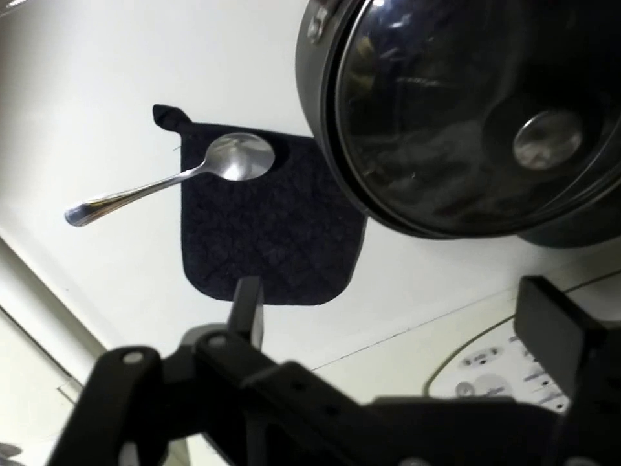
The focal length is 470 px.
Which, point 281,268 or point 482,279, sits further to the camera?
point 482,279

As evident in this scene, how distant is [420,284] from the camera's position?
1.533 ft

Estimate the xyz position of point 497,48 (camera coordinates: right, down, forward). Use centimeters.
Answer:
(9.2, -9.1, 23.6)

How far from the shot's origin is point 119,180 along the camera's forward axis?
36.9 centimetres

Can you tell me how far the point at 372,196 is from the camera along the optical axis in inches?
10.76

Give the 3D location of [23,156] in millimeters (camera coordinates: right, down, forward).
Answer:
(-212, -57, 348)

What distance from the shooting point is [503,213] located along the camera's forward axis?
290mm

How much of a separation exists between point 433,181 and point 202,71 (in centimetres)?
18.3

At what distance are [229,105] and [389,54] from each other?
15.4 centimetres

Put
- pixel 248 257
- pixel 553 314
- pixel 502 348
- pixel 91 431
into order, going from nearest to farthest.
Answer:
pixel 91 431 < pixel 553 314 < pixel 248 257 < pixel 502 348

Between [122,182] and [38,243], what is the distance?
9.0 cm

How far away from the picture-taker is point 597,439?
77 mm

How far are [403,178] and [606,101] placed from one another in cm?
11.3

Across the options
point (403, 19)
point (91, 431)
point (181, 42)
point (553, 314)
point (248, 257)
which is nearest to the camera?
point (91, 431)

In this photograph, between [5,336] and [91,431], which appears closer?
[91,431]

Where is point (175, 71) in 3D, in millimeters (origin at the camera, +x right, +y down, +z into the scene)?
(-95, -114, 335)

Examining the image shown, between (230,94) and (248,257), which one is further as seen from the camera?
(248,257)

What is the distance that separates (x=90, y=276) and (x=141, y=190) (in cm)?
9.8

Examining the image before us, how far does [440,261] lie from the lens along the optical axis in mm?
457

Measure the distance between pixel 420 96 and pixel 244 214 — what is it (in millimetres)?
191

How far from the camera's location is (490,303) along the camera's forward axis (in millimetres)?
491

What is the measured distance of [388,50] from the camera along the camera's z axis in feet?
0.76

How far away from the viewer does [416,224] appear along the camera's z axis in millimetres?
287
